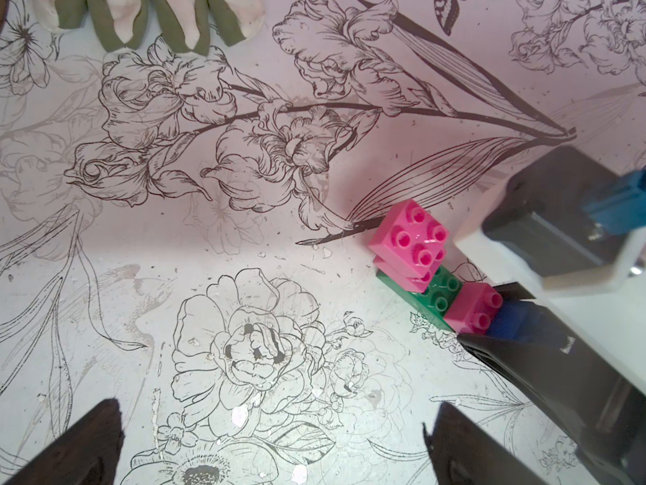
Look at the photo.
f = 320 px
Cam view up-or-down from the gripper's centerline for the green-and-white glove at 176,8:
up
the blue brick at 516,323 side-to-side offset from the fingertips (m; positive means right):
0.14
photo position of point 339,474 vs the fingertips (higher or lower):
lower
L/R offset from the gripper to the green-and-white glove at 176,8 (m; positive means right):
-0.07
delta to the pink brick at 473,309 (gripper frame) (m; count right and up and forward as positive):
0.13, -0.04, 0.10
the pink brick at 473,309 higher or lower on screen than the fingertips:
higher
